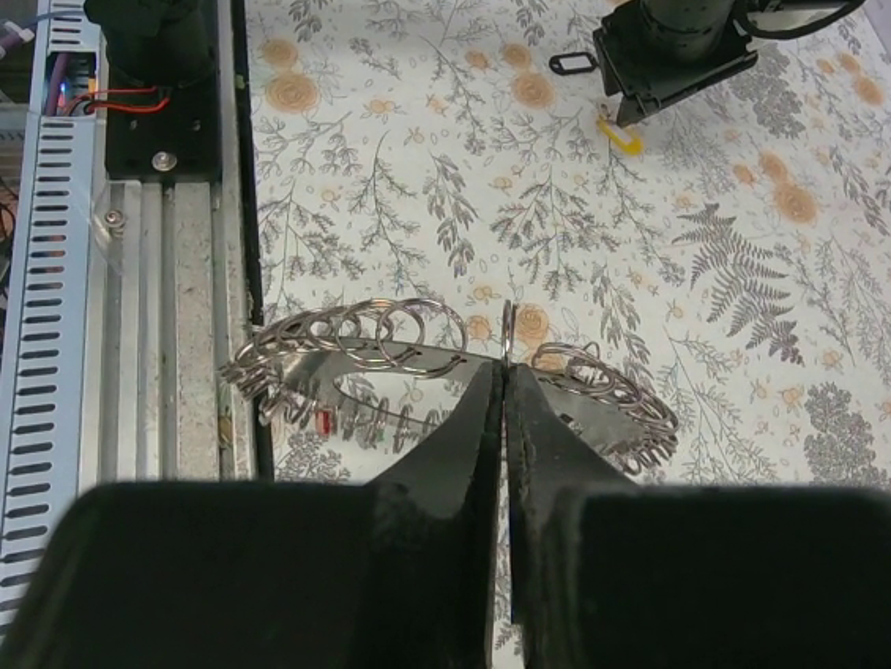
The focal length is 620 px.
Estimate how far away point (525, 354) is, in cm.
43.4
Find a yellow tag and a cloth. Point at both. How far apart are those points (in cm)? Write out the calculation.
Yellow tag: pixel (625, 139), depth: about 54.4 cm
Cloth: pixel (790, 267), depth: about 53.5 cm
Difference across the image: about 18.2 cm
Depth difference = 54.4 - 53.5 = 0.9 cm
Distance = sqrt(difference across the image^2 + depth difference^2) = sqrt(18.2^2 + 0.9^2) = 18.2 cm
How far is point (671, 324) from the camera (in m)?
0.477
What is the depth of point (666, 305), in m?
0.483
